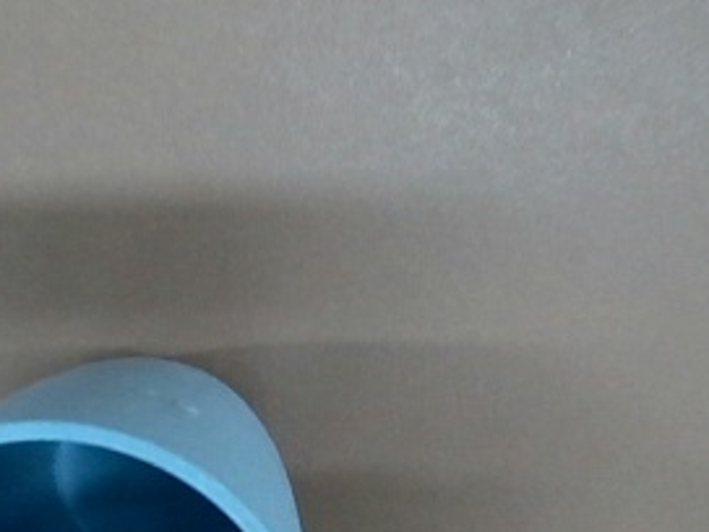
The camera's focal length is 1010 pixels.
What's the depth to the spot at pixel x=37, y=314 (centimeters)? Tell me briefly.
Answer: The spot at pixel x=37, y=314 is at a depth of 23.4 centimeters.
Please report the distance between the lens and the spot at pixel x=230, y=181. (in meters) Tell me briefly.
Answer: In this image, the depth of the spot at pixel x=230, y=181 is roughly 0.231 meters.
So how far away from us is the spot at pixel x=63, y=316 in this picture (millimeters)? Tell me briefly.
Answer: The range from the camera to the spot at pixel x=63, y=316 is 234 millimeters.
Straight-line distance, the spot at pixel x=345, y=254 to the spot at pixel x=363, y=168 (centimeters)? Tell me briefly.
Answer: distance from the spot at pixel x=345, y=254 to the spot at pixel x=363, y=168 is roughly 2.0 centimeters
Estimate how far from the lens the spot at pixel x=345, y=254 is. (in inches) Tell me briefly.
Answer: Looking through the camera, the spot at pixel x=345, y=254 is about 9.2 inches away.
